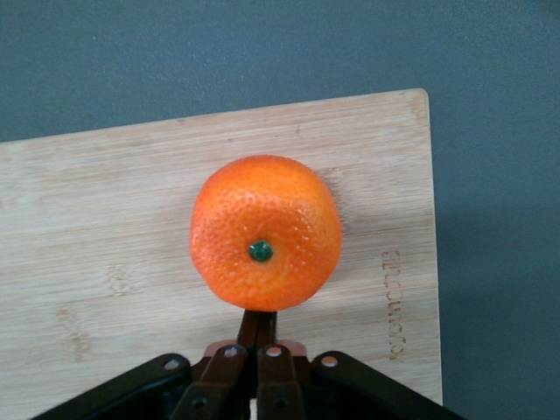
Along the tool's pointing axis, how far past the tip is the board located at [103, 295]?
Around 1.2 in.
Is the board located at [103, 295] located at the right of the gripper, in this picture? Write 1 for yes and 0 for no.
0
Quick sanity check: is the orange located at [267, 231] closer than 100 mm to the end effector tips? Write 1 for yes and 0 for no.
1
